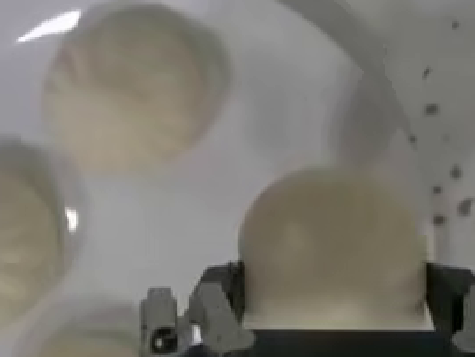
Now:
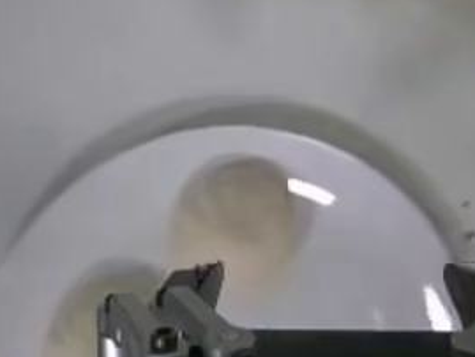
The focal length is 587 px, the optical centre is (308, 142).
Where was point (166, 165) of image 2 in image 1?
[32, 13]
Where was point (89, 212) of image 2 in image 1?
out of view
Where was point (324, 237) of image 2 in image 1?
[244, 104]
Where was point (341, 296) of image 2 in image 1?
[268, 178]
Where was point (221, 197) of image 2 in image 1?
[109, 56]
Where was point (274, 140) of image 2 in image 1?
out of view
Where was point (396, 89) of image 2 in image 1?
out of view
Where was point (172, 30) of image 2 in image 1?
out of view
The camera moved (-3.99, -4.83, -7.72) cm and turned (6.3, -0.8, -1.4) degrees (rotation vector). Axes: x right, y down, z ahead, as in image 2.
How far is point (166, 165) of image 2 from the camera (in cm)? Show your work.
Same point in image 1: (32, 13)
Lens distortion: small
Corrected for the turn = (32, 13) rotated by (-6.3, 0.8, 1.4) degrees = (49, 74)
Shift in x = 49 - 166 = -117 px
Pixels from centre = 49 - 308 = -259 px
Depth = (focal length · move right - pixels from centre · move ahead) / shift = (587 · (-3.99) - (-259) · (-7.72)) / (-117) = (-2342.13 - 1999.48) / (-117) = -4341.61 / (-117) = 37.1 cm
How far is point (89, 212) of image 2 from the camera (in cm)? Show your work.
Same point in image 1: out of view, so can't triangulate
Estimated depth ≈ 35.8 cm
